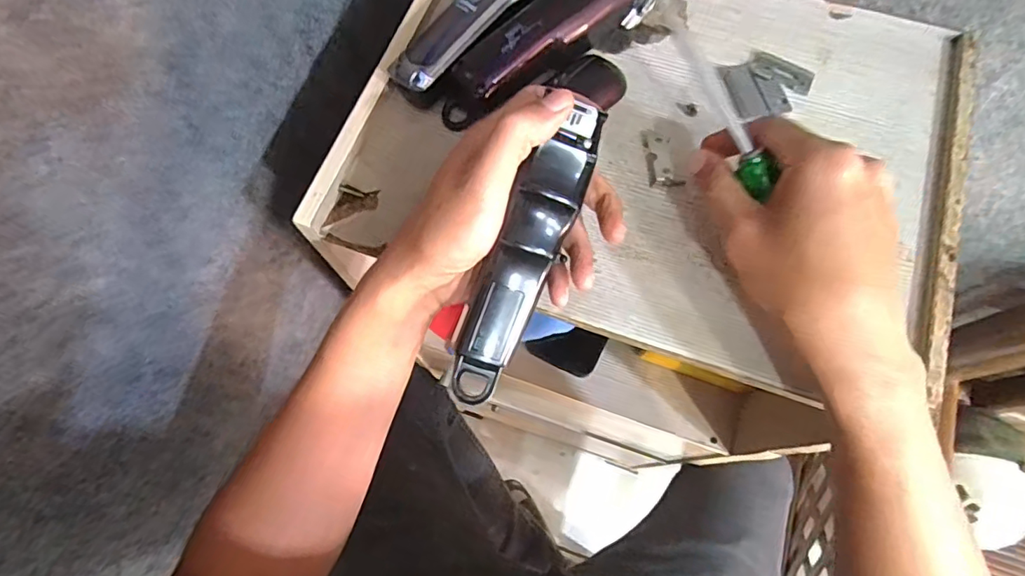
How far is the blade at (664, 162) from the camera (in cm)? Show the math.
Edges: (656, 132), (667, 187)
True size ≈ 3.8 cm
Size in the image = sqrt((667 - 656)^2 + (187 - 132)^2) = 56 px
Focal length ≈ 540 px
Depth = focal length * true size / size in the image = 540 * 3.8 / 56 = 36.6 cm
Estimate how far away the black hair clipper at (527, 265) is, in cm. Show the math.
Edges: (584, 102), (467, 405)
True size ≈ 18.3 cm
Size in the image = sqrt((584 - 467)^2 + (405 - 102)^2) = 325 px
Depth = focal length * true size / size in the image = 540 * 18.3 / 325 = 30.4 cm
